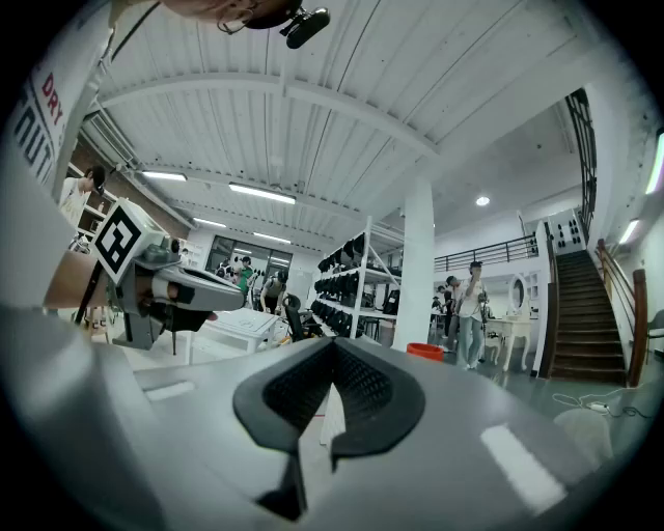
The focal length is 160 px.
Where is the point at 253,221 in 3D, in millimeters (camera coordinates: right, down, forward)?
(-2444, -1156, 4242)

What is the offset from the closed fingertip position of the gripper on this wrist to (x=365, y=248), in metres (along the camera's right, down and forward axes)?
(0.296, -0.171, 1.401)

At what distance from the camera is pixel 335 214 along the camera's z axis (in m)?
2.967

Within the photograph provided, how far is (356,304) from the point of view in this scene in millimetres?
1402

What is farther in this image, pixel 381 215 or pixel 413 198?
pixel 381 215

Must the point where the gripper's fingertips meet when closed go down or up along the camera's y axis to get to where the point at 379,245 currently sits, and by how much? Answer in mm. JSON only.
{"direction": "up", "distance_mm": 247}

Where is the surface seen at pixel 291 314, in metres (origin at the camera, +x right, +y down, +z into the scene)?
(-0.478, 0.577, 1.568)

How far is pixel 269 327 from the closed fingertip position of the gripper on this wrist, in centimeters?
132.4

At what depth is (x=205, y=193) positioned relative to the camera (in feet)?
9.984

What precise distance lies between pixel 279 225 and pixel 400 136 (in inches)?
159.15

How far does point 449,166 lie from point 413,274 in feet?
4.135

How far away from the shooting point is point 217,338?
1024 mm

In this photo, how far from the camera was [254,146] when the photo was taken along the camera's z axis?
5.756 ft

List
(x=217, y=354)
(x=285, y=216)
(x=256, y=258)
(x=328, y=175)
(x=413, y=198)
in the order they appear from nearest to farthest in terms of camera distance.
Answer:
(x=217, y=354) → (x=413, y=198) → (x=328, y=175) → (x=285, y=216) → (x=256, y=258)

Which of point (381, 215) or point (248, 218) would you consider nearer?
point (381, 215)

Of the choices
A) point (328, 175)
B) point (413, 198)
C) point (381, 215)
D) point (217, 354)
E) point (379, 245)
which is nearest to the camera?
point (217, 354)

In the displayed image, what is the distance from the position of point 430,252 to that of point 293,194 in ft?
8.095

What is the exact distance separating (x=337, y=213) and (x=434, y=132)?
2.080 meters

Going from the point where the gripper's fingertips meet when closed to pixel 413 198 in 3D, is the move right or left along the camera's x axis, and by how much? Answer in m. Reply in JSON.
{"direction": "right", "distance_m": 0.904}

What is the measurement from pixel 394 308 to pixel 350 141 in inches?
78.12

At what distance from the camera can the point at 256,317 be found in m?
1.374

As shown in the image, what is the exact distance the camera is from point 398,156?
1652 millimetres

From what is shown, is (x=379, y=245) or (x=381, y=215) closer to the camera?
(x=379, y=245)

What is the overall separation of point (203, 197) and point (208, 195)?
28.8 cm

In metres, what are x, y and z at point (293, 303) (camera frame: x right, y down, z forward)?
(-0.465, 0.465, 1.620)

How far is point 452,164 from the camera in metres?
1.281

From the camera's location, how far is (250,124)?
1400mm
